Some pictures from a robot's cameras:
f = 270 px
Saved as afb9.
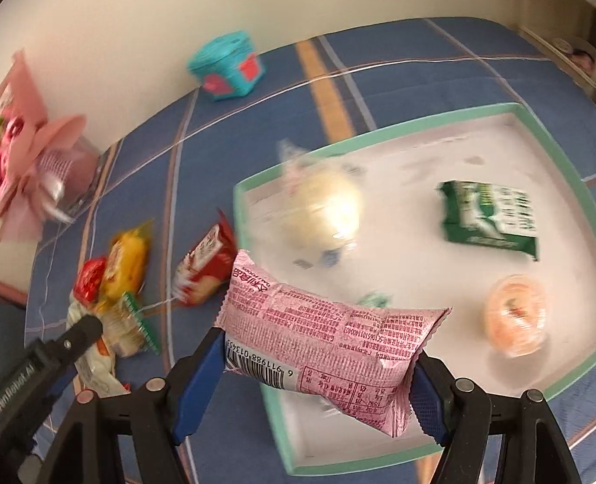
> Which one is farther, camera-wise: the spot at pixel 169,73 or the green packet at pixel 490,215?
the spot at pixel 169,73
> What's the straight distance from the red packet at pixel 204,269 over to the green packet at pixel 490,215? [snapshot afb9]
21.4 cm
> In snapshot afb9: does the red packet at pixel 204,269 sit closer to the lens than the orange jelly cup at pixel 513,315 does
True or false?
false
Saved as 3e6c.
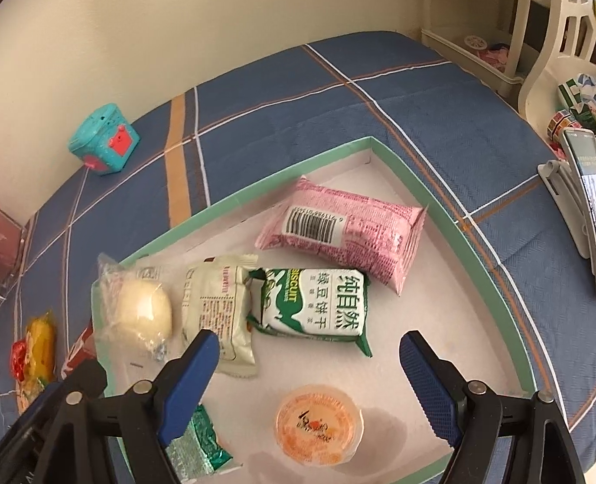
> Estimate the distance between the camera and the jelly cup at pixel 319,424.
11.3 cm
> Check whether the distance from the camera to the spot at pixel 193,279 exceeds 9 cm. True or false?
true
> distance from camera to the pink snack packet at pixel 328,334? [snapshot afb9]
9.2 cm
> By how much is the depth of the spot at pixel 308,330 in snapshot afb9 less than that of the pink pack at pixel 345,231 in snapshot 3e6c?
6.4 cm
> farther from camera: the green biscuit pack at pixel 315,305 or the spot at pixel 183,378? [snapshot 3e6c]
the green biscuit pack at pixel 315,305
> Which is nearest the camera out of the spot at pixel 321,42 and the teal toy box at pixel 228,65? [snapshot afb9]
the teal toy box at pixel 228,65
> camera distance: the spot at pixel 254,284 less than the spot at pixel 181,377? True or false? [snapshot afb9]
false
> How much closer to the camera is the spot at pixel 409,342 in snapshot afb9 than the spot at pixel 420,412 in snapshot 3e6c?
4.8 cm
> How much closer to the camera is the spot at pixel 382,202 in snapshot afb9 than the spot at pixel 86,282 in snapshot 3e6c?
3.5 cm
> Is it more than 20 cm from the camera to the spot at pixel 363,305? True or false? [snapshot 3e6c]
false
